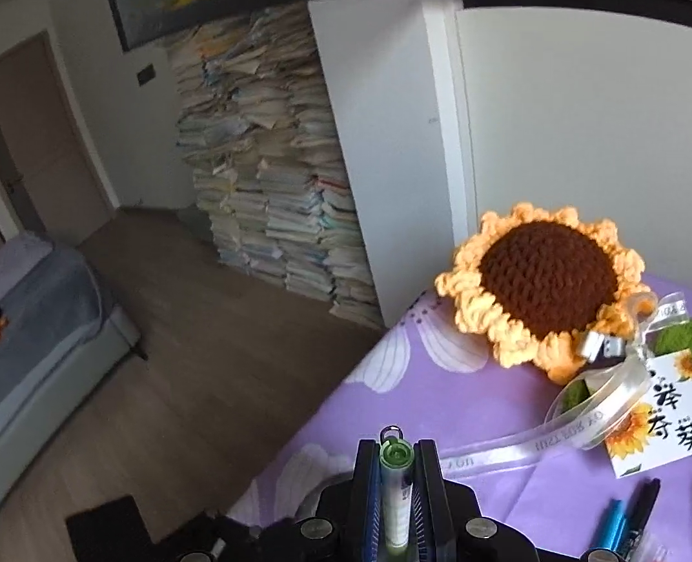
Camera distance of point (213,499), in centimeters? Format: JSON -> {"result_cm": 82.8}
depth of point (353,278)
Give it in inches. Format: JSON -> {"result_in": 44.8}
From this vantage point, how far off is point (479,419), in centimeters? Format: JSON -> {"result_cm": 28.9}
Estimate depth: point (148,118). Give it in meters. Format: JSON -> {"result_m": 2.072}
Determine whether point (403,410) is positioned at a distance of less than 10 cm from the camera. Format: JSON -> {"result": false}
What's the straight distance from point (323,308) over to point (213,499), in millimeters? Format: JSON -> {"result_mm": 689}
